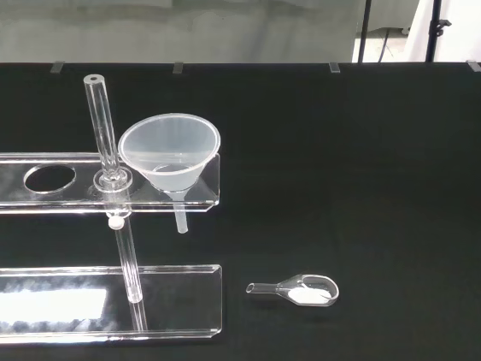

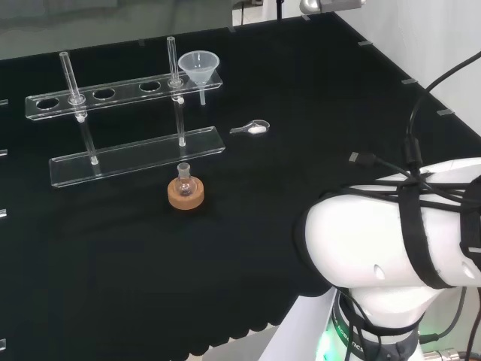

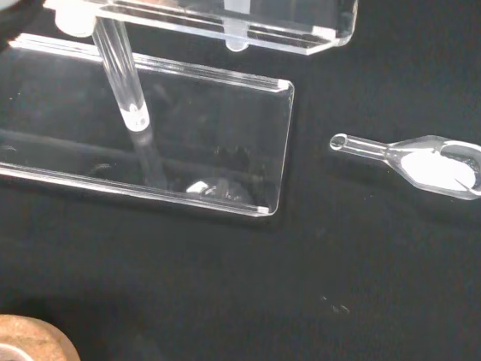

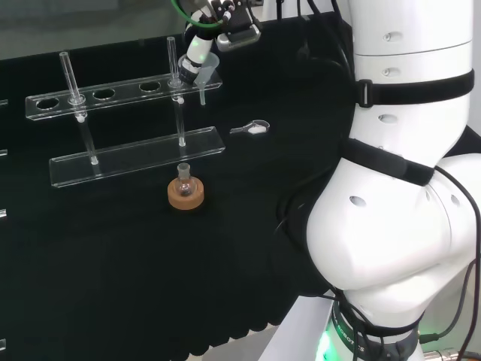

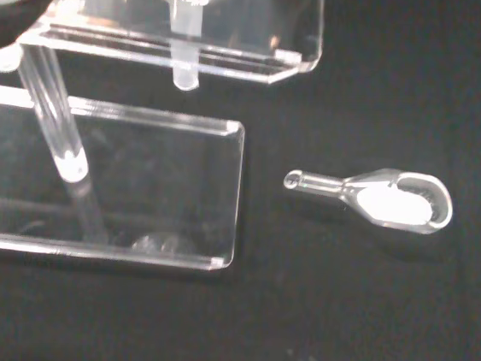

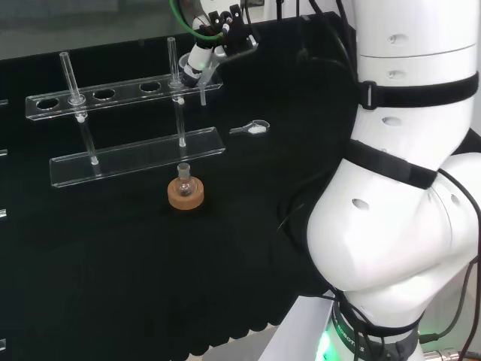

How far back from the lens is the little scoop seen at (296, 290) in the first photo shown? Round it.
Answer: About 60 cm
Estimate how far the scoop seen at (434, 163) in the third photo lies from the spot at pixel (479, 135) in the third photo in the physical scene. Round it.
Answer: About 5 cm
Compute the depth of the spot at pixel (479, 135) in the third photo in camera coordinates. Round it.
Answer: About 36 cm
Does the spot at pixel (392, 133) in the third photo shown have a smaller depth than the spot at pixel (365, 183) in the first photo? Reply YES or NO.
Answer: YES
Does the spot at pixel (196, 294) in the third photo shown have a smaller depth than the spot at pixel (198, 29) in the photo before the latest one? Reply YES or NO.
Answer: NO
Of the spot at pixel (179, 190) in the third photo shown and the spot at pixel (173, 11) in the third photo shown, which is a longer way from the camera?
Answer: The spot at pixel (179, 190) in the third photo shown
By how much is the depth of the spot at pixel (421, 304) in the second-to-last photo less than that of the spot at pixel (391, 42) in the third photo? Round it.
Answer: 6 cm
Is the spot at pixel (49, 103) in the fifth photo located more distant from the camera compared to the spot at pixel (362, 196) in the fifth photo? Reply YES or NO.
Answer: NO
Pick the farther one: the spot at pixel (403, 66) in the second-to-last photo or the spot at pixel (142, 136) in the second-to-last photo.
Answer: The spot at pixel (403, 66) in the second-to-last photo
